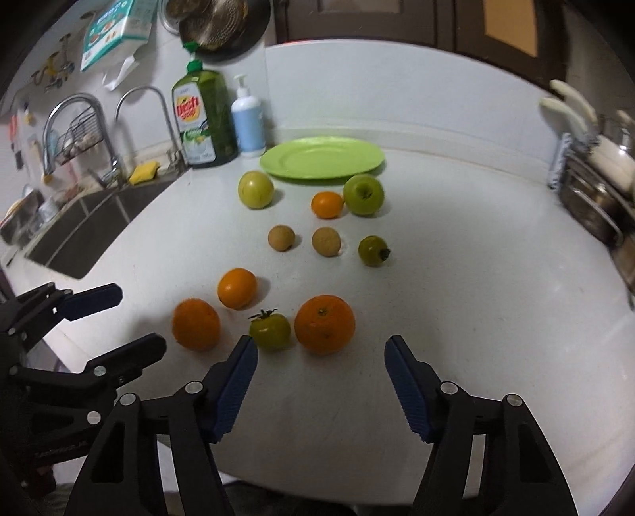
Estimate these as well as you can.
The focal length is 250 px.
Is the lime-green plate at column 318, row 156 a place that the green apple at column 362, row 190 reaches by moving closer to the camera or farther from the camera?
Farther.

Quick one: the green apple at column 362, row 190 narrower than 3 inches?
Yes.

